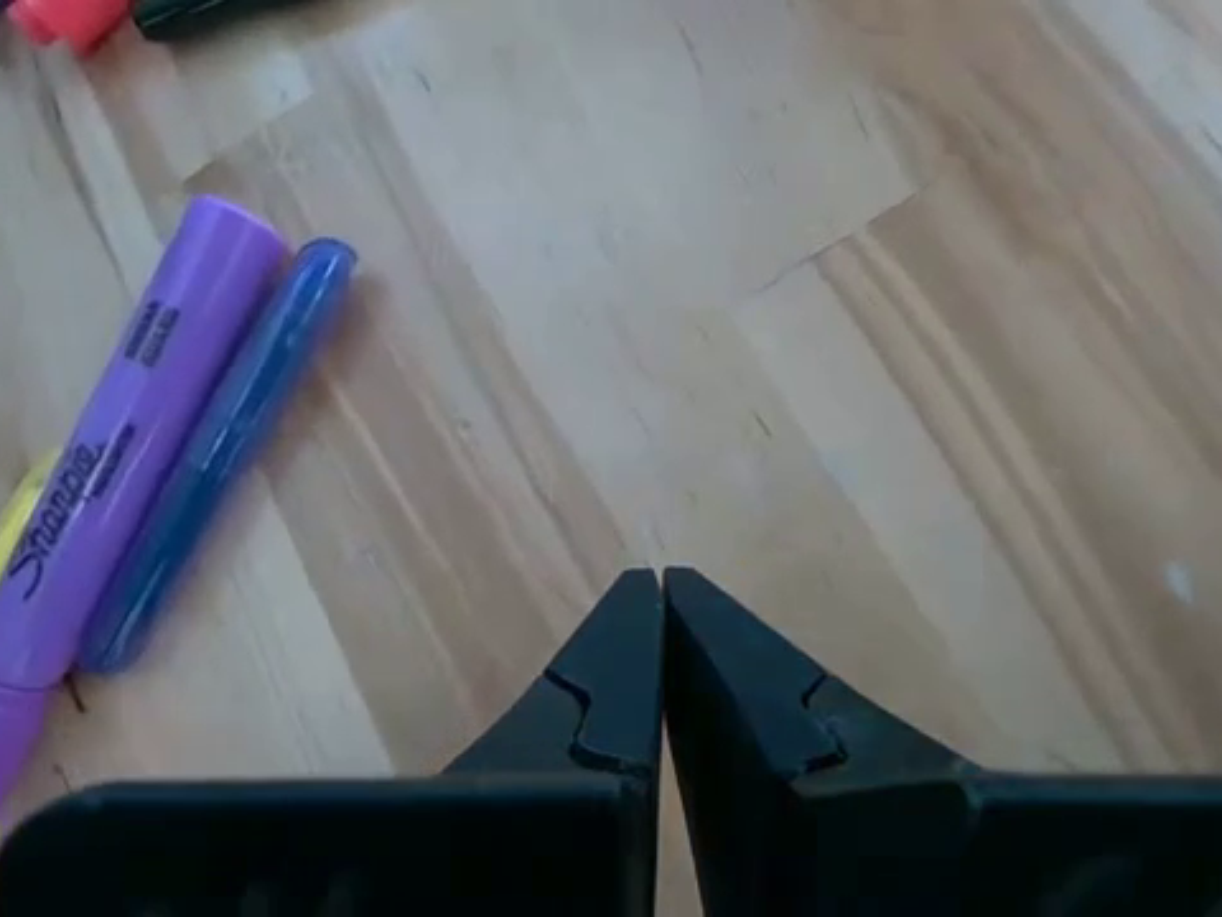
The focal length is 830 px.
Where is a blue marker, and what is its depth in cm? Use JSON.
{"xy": [217, 447], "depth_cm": 14.7}
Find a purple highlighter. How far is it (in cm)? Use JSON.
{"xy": [80, 561], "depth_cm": 14.3}
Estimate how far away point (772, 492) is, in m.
0.135
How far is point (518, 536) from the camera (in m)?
0.142
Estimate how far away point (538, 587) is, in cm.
14.0
